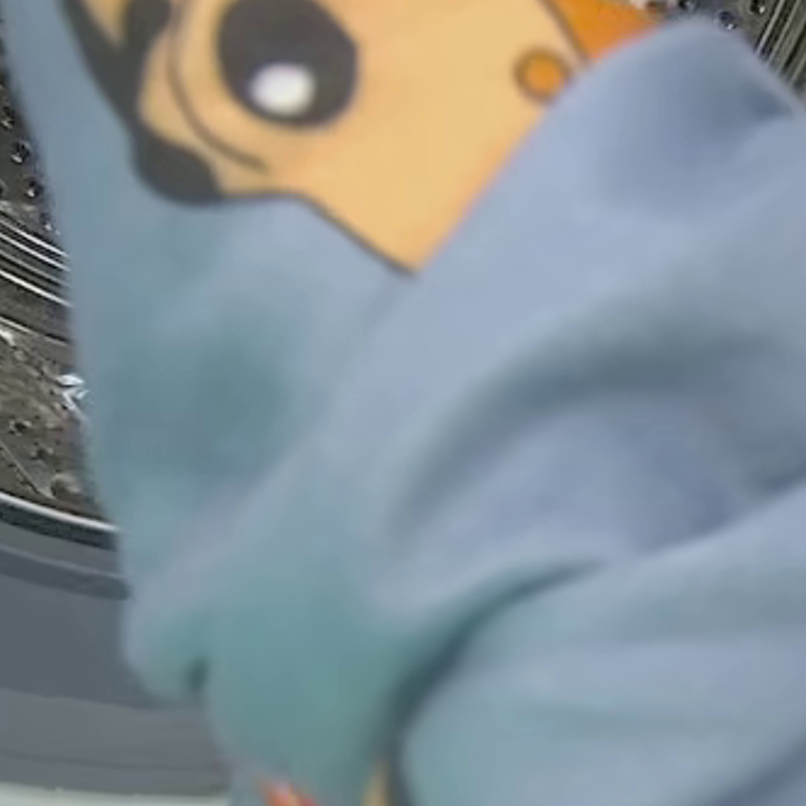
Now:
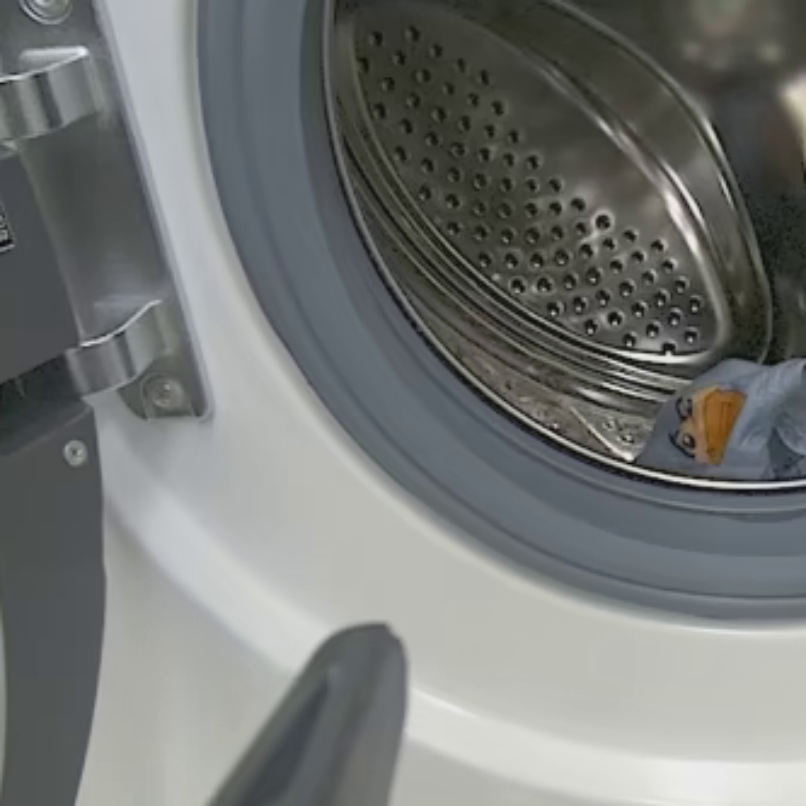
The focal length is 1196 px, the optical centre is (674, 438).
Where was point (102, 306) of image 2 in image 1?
out of view
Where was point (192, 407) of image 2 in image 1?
out of view
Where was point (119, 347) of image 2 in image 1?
out of view
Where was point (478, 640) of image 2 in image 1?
out of view
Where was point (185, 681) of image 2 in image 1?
out of view
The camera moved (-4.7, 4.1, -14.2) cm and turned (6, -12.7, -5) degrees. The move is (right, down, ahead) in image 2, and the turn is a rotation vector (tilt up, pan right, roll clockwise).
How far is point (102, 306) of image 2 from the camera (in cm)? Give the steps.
In image 1: out of view, so can't triangulate
Estimated depth: about 34.1 cm
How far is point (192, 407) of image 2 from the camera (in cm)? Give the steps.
In image 1: out of view, so can't triangulate
Estimated depth: about 37.0 cm
